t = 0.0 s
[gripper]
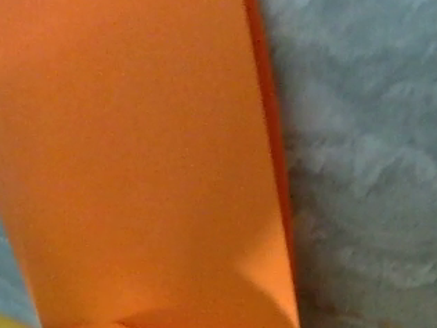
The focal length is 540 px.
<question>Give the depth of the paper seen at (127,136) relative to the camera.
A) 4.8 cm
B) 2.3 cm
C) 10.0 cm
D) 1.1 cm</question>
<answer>C) 10.0 cm</answer>
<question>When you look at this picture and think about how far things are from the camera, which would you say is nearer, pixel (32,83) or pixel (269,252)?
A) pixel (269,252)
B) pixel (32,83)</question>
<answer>A) pixel (269,252)</answer>
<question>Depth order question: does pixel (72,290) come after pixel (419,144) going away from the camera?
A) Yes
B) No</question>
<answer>A) Yes</answer>
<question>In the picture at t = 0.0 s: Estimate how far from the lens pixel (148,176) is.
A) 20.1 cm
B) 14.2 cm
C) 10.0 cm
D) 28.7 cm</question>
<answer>C) 10.0 cm</answer>
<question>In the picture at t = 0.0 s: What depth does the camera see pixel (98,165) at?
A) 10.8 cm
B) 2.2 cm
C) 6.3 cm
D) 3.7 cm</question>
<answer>A) 10.8 cm</answer>
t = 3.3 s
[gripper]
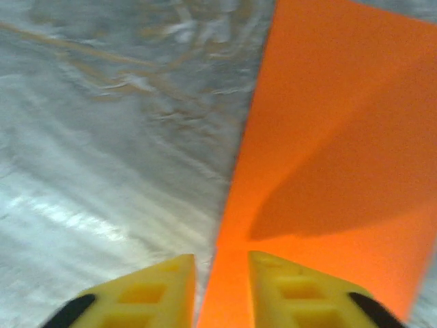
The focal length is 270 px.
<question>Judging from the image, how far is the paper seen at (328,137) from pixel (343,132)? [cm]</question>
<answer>0.7 cm</answer>
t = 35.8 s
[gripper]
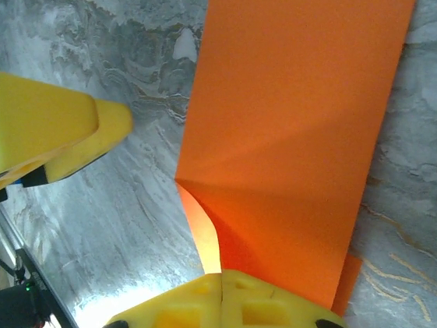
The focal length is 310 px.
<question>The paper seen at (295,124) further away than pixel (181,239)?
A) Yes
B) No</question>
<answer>B) No</answer>
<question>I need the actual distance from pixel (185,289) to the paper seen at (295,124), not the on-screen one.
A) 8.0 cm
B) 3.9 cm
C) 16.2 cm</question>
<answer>A) 8.0 cm</answer>
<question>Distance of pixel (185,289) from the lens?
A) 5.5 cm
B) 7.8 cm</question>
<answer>B) 7.8 cm</answer>
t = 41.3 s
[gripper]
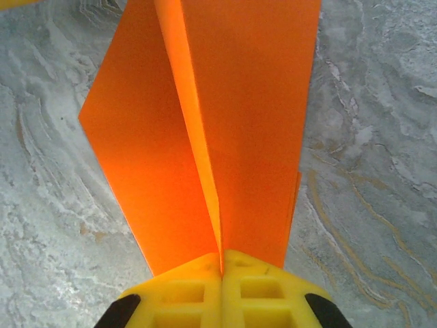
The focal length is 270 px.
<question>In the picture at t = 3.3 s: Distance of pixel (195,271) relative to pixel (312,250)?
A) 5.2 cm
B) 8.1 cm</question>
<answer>A) 5.2 cm</answer>
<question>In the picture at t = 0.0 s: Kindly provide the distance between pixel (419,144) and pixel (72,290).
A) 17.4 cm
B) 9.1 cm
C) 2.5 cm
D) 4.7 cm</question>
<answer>B) 9.1 cm</answer>
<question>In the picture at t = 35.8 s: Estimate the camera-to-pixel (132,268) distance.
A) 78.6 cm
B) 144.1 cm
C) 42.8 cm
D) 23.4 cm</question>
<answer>D) 23.4 cm</answer>
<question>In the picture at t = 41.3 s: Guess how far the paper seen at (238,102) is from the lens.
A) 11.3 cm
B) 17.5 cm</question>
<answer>A) 11.3 cm</answer>
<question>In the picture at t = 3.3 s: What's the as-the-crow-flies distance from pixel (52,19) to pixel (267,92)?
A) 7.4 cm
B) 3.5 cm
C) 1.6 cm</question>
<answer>A) 7.4 cm</answer>
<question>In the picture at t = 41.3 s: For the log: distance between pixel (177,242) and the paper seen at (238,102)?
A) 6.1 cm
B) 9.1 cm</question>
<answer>A) 6.1 cm</answer>
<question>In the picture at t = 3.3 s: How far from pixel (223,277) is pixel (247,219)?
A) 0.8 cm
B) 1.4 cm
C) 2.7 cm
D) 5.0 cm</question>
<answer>C) 2.7 cm</answer>
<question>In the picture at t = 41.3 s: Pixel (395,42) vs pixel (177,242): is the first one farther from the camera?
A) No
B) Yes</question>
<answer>B) Yes</answer>
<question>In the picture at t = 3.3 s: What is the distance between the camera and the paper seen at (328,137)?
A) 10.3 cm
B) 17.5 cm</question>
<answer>A) 10.3 cm</answer>
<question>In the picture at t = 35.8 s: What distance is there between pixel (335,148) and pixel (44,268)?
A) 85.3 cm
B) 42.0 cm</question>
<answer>B) 42.0 cm</answer>
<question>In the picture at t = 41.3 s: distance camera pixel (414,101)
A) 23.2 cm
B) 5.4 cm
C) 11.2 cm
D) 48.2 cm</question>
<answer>C) 11.2 cm</answer>
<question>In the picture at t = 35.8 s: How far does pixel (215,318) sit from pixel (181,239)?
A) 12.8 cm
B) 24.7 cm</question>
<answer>A) 12.8 cm</answer>
